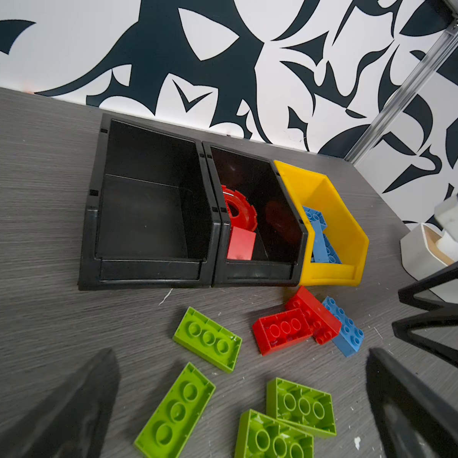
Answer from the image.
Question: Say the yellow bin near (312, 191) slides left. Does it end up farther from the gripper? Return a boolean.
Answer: false

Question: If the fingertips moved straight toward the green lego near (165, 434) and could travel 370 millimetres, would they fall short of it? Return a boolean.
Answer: false

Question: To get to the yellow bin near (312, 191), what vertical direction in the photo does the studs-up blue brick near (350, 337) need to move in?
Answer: up

